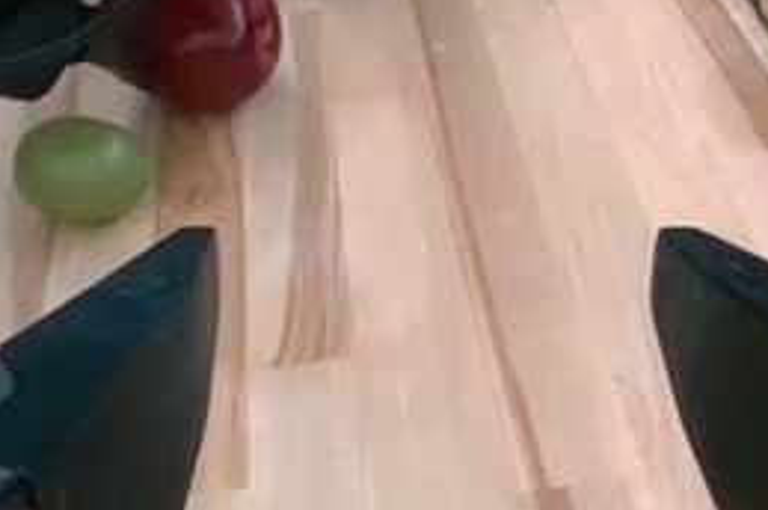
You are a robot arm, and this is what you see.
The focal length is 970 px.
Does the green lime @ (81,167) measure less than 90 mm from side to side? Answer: yes
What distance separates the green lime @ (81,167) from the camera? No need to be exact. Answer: 418 mm
